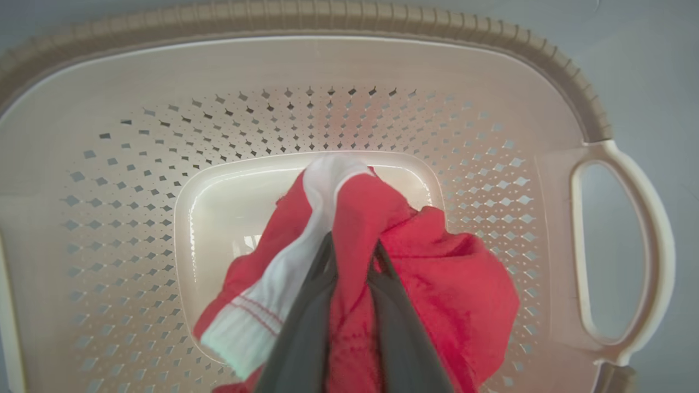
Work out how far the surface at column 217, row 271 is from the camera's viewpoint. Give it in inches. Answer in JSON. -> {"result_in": 9}
